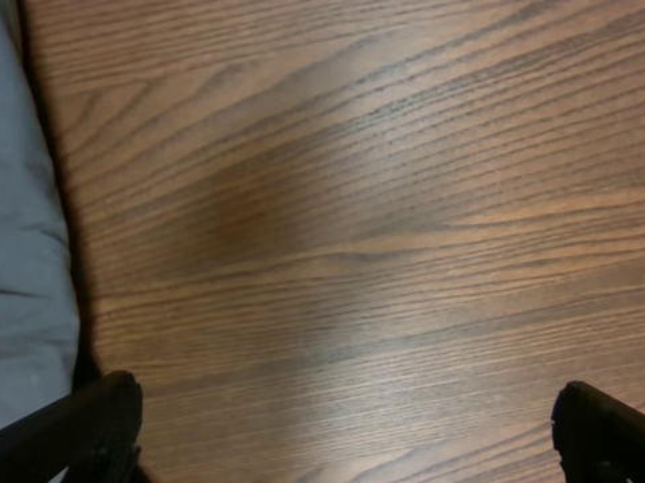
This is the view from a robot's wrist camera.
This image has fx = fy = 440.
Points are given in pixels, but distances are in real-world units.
what is distance between the spot at pixel (250, 129) and the spot at pixel (484, 360)
Roughly is fine.
9 inches
How long would a straight line from the spot at pixel (378, 109) to the spot at pixel (282, 164) be? Roughly is fine.
3 inches
distance from camera to the spot at pixel (250, 129)? Roughly is fine.
11 inches
What's the 3D distance the spot at pixel (336, 416) to the spot at pixel (262, 150)? Roughly is fine.
8 inches
Given the spot at pixel (262, 150) and the spot at pixel (336, 416), return the one closer to the camera.
the spot at pixel (262, 150)
How much distance separates the camera from the spot at pixel (484, 360)? Roughly is fine.
12 inches
Give the depth of the spot at pixel (346, 203) relative to the camera. Roughly is fine.
11 inches
